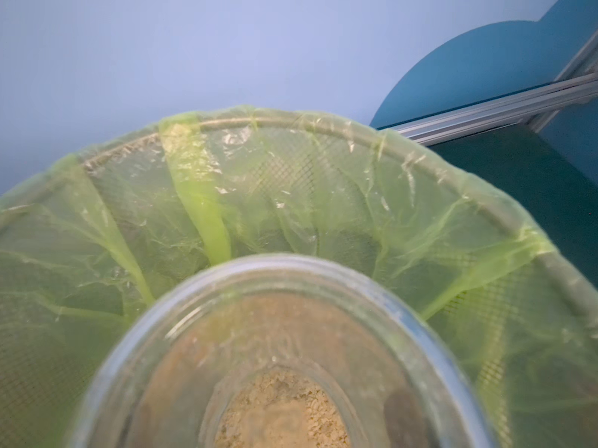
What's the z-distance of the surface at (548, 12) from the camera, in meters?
0.398 meters.
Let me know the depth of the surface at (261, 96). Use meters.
0.328 meters.
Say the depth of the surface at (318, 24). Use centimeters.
28.8 centimeters.
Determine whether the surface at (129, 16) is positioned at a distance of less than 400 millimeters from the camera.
Yes.
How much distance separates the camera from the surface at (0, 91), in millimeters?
218 millimeters.
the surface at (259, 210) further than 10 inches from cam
No.
